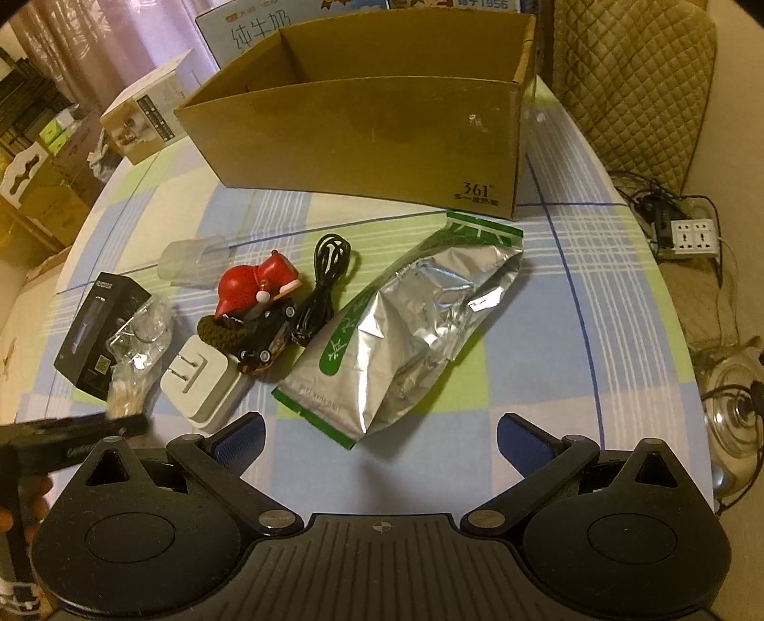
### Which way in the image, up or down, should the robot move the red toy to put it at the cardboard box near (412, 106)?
up

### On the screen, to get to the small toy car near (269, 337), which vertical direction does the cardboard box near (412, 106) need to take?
down

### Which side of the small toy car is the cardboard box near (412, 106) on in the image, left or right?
right

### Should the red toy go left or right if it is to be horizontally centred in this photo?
right

